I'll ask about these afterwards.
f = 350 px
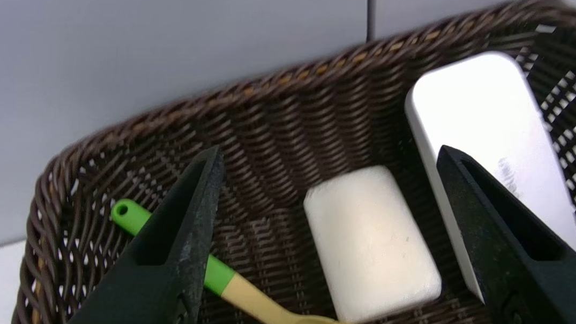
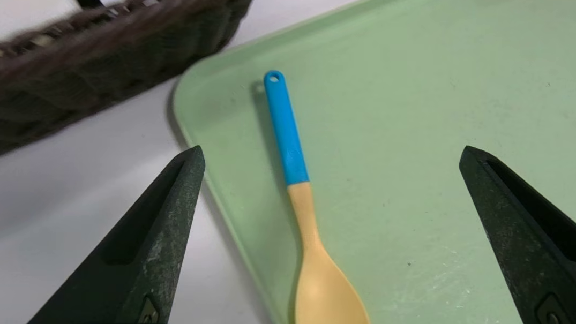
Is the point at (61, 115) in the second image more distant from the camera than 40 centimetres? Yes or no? no
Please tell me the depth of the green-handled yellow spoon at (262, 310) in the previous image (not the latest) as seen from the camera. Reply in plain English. Roughly 20 centimetres.
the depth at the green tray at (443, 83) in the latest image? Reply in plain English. About 26 centimetres.
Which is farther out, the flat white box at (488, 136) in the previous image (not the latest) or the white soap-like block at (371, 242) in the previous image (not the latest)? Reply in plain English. Probably the white soap-like block.
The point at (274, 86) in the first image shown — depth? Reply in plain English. I'd estimate 18 centimetres.
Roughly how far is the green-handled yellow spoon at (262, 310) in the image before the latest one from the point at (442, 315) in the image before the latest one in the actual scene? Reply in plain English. I'd say 11 centimetres.
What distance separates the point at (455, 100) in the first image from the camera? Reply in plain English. Close to 18 centimetres.
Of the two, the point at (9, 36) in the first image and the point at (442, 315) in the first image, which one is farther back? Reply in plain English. Looks like the point at (442, 315) in the first image.
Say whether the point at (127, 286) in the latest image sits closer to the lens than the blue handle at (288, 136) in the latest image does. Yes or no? yes
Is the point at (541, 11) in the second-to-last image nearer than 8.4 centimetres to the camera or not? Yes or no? no
